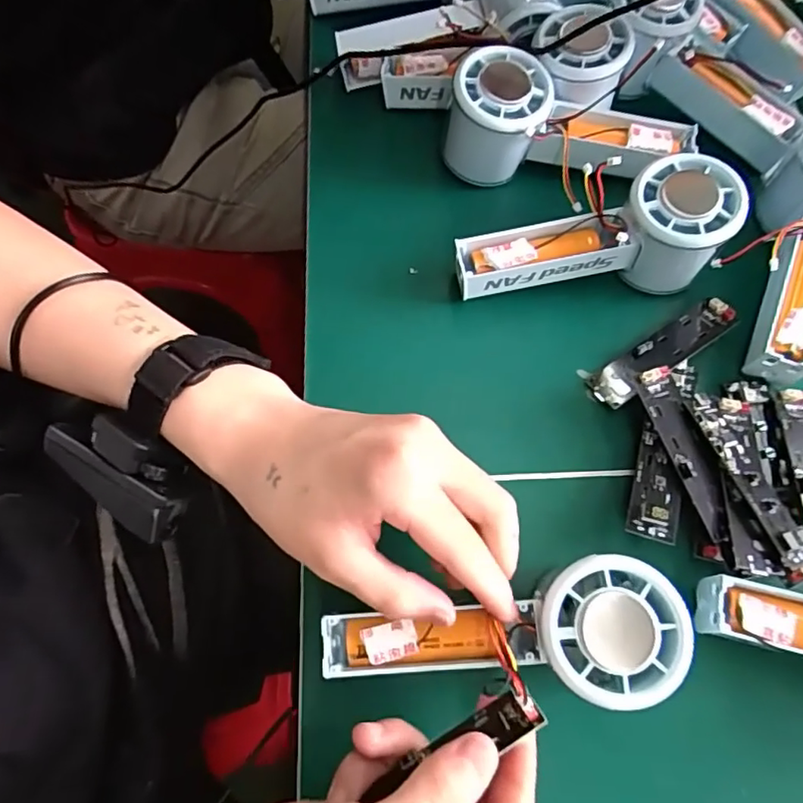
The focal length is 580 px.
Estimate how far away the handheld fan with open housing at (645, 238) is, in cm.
33.4
